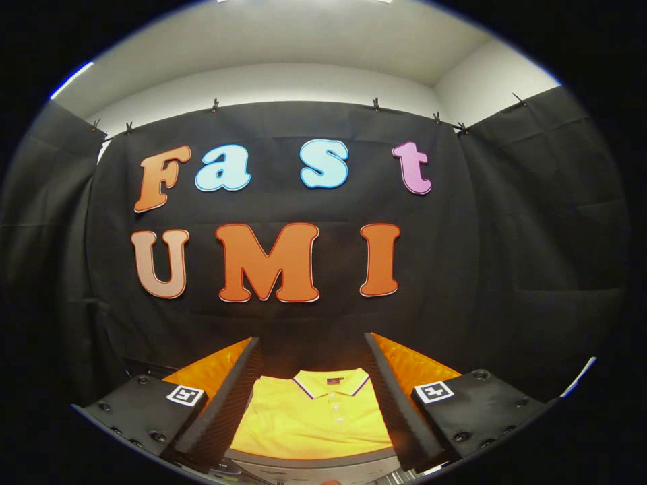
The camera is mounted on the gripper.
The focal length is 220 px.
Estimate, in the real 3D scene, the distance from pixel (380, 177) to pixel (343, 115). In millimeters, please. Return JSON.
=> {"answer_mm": 412}
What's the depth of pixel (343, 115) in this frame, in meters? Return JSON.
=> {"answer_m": 0.86}
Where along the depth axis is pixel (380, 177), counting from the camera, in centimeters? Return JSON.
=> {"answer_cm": 84}
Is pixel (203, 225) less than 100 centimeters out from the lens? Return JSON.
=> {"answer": true}
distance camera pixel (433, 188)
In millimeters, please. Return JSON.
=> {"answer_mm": 886}
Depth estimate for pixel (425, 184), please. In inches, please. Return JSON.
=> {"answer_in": 35}
